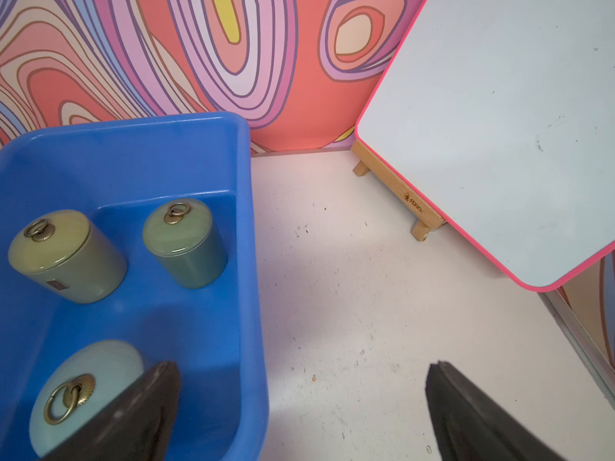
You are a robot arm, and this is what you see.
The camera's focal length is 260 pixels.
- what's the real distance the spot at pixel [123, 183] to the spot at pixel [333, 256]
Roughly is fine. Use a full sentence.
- From the spot at pixel [123, 183] to the spot at pixel [333, 256] it is 35 centimeters.
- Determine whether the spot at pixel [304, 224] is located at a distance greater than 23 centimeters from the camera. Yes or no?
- yes
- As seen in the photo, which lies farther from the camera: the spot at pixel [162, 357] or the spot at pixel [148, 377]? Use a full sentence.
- From the camera's viewpoint, the farther of the spot at pixel [162, 357] and the spot at pixel [148, 377] is the spot at pixel [162, 357].
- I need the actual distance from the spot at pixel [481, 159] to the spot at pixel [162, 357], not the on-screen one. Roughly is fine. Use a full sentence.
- The distance from the spot at pixel [481, 159] to the spot at pixel [162, 357] is 45 centimeters.
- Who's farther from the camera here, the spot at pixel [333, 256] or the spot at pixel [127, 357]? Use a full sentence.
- In this photo, of the spot at pixel [333, 256] and the spot at pixel [127, 357], the more distant one is the spot at pixel [333, 256].
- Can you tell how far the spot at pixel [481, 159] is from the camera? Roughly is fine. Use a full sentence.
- In camera coordinates, the spot at pixel [481, 159] has a depth of 33 centimeters.
